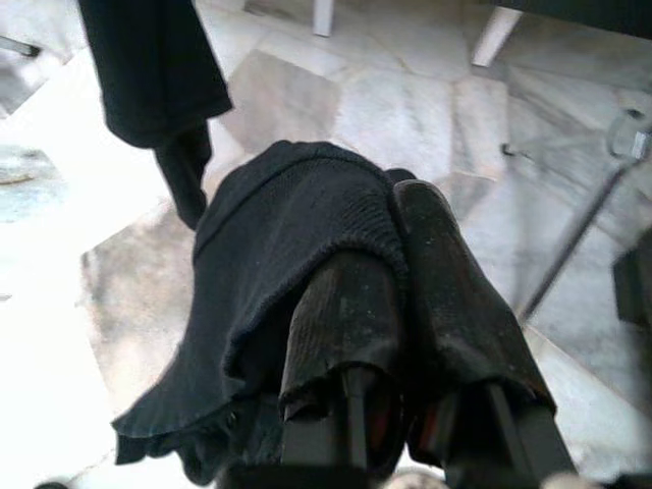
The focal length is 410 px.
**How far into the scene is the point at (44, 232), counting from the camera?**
approx. 75.9 centimeters

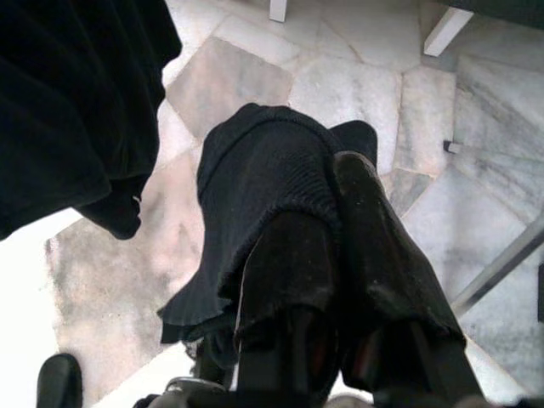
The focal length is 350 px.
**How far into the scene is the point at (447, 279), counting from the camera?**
approx. 70.4 centimeters

